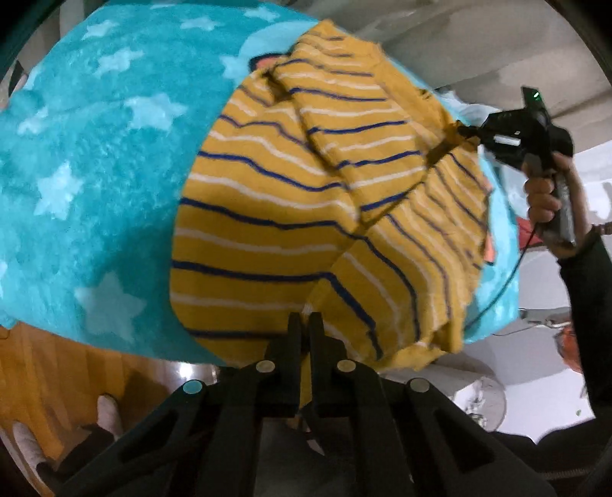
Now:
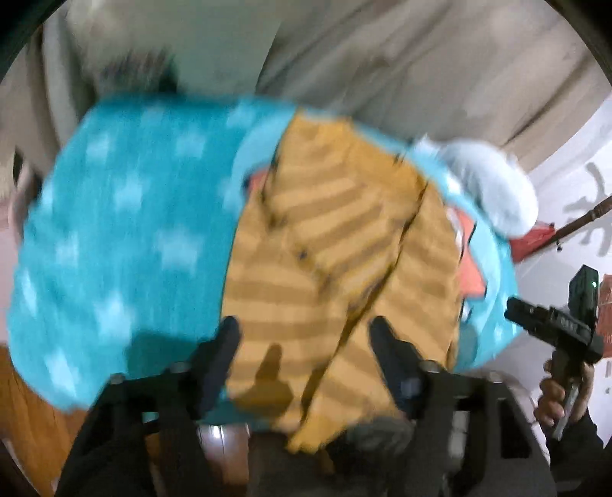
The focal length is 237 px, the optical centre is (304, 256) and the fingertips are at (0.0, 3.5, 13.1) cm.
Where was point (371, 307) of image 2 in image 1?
[391, 214]
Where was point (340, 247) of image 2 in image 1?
[358, 139]
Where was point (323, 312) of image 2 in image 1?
[329, 197]
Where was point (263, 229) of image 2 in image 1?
[266, 101]
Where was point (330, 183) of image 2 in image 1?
[352, 80]
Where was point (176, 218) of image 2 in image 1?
[163, 77]
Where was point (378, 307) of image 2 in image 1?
[400, 216]
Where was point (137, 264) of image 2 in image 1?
[103, 122]
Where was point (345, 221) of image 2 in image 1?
[366, 118]
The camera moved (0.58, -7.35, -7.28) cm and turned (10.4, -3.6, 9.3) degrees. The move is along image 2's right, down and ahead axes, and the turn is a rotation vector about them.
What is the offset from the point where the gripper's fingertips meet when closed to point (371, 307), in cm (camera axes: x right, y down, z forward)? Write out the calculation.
In image 1: (391, 214)
Lens distortion: small
Corrected for the turn = (391, 214) rotated by (-10.4, 3.6, -9.3) degrees = (402, 242)
Disparity in y = 242 - 307 = -65 px
Pixels from centre = 242 - 256 = -14 px
Depth = (focal length · move down - pixels from centre · move ahead) / disparity = (237 · (-7.35) - (-14) · (-7.28)) / (-65) = (-1741.95 - 101.92) / (-65) = -1843.87 / (-65) = 28.4 cm
Right of the camera ≈ 8.4 cm
Down from the camera ≈ 6.4 cm
Offset = (right, down, depth) - fingertips = (8.4, 6.4, 28.4) - (0.0, 3.5, 13.1) = (8.4, 2.9, 15.3) cm
Between the fingers? no
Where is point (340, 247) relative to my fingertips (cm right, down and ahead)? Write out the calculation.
In image 1: (358, 139)
Lens distortion: too large to triangulate
Depth by eye ≈ 29.2 cm
Right of the camera = (x - centre x) · depth / focal length = (340 - 304) · 29.2 / 237 = 4.4 cm
Down from the camera = (y - centre y) · depth / focal length = (247 - 256) · 29.2 / 237 = -1.1 cm
Offset = (right, down, depth) - fingertips = (4.4, -1.1, 29.2) - (0.0, 3.5, 13.1) = (4.4, -4.6, 16.1) cm
Between the fingers? no
